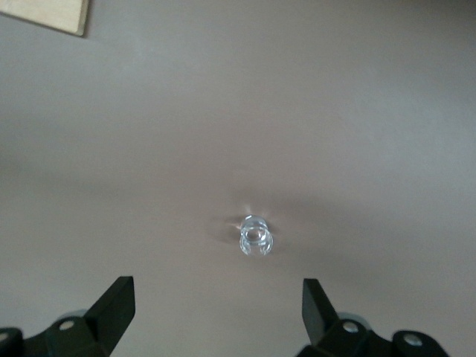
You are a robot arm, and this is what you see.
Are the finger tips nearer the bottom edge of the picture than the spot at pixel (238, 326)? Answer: No.
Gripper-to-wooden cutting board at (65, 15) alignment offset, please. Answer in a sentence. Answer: The offset is 0.228 metres to the left and 0.259 metres up.
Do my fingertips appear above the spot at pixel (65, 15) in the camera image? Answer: No.
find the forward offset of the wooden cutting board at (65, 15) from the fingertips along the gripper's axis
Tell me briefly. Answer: 0.264 metres in the pointing direction.
